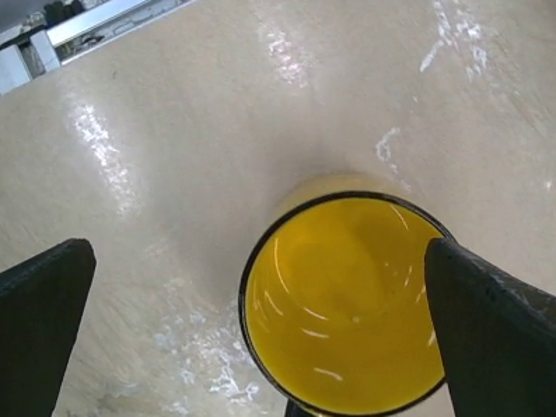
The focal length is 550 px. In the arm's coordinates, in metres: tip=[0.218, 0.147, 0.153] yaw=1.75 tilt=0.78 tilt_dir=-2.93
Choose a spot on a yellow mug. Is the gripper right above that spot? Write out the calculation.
Yellow mug: at (334, 308)
Where the gripper would land: (268, 219)
Gap right in the image ≈ 0.030 m
Gap up in the image ≈ -0.060 m
Image right, in the arm's axes = (cos(yaw), sin(yaw)) = (cos(1.75), sin(1.75)) = (-0.178, 0.984)
Image up, in the arm's axes = (-sin(yaw), cos(yaw)) = (-0.984, -0.178)
Move = gap right × image right + gap up × image up = 0.030 × (-0.178, 0.984) + (-0.060) × (-0.984, -0.178) = (0.054, 0.040) m
New position = tip + move = (0.218, 0.147) + (0.054, 0.040) = (0.272, 0.187) m
Distance to move = √(0.054² + 0.040²) = 0.067 m
Lined up (within 0.02 m)? 0.067 ≥ 0.02, so no
